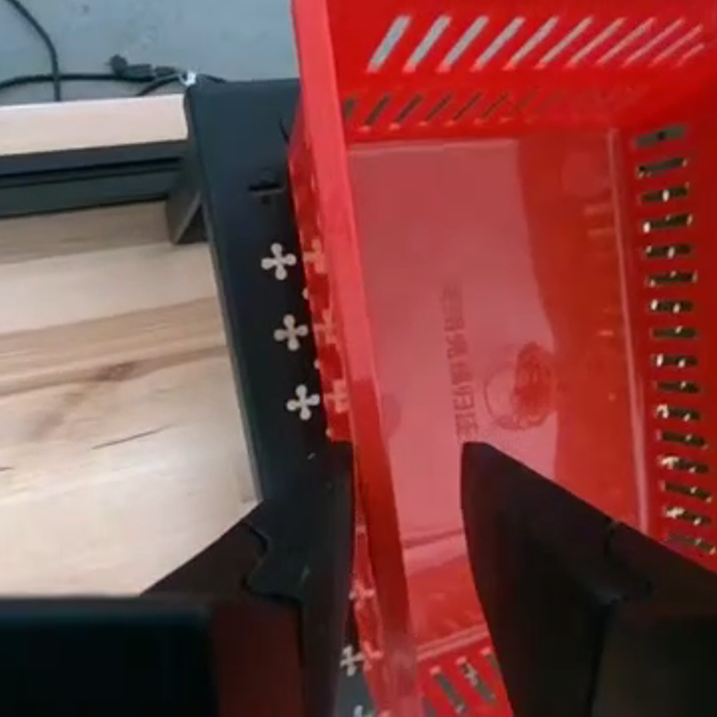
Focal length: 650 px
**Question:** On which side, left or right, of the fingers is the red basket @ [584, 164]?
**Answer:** Right.

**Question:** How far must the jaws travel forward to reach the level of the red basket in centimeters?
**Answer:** 8.7 cm.

